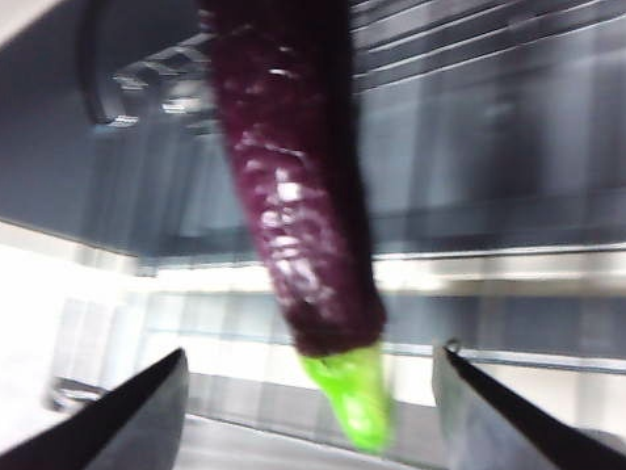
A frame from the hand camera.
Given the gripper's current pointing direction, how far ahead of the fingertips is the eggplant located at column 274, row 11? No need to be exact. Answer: Looks like 0.03 m.
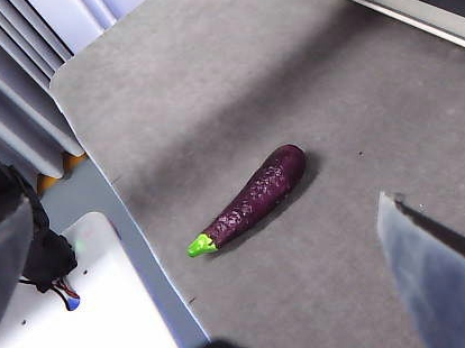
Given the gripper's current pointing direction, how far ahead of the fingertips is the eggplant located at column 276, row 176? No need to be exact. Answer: Looks like 0.38 m.
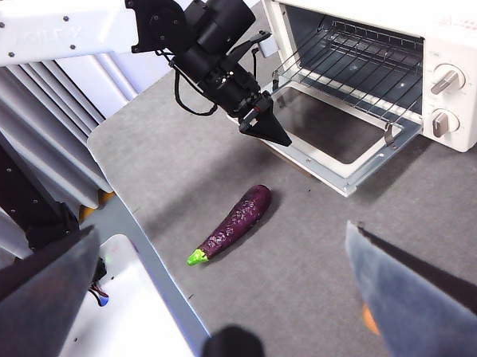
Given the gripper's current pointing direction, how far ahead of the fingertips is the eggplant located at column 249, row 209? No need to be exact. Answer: Looks like 0.38 m.
